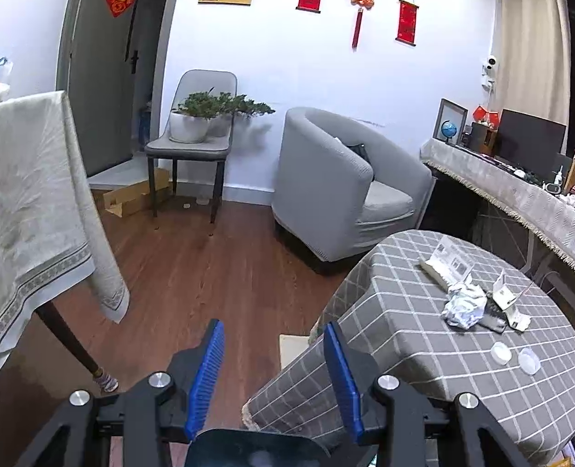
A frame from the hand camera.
- the surface at x=256, y=30 camera range: 1.32m
- the checked tablecloth located at x=413, y=364 depth (from camera): 0.24m
- the potted plant located at x=197, y=120/the grey armchair located at x=345, y=180 closer to camera: the grey armchair
- straight-line distance the checked tablecloth located at x=413, y=364 to the crumpled foil wad located at x=464, y=304: 0.11m
- viewer distance to the flat box located at x=446, y=261: 0.39m
- camera depth of the crumpled foil wad located at x=464, y=304: 0.29m
- farther from lens, the surface at x=132, y=77 or the surface at x=440, y=69: the surface at x=132, y=77
- the surface at x=440, y=69 ↔ the flat box located at x=446, y=261 distance: 1.75m
